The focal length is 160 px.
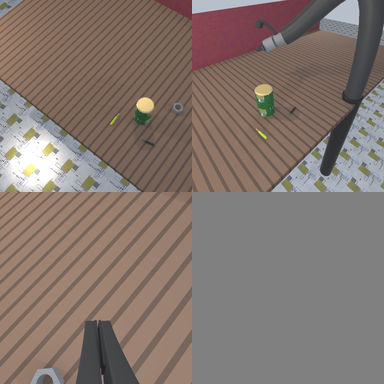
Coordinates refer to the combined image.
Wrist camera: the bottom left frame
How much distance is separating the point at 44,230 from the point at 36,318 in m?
0.202

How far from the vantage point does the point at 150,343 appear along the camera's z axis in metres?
0.242

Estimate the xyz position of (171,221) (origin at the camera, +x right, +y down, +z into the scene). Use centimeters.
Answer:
(14.3, -12.8, 32.5)

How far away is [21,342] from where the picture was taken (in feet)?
0.867

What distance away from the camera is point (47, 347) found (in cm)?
25.6

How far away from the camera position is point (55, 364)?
24.4 cm

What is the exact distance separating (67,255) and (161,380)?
0.257 meters

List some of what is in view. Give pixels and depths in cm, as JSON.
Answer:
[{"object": "nut", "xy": [49, 371], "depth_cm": 22.2}]

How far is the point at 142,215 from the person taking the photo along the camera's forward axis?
341mm

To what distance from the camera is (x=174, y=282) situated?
0.900 feet

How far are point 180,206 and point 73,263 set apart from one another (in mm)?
239

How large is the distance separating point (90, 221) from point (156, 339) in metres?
0.265

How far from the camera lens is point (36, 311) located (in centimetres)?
28.4

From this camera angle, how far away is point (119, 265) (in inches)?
11.83

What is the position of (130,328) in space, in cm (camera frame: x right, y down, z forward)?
(5.2, 6.1, 25.3)
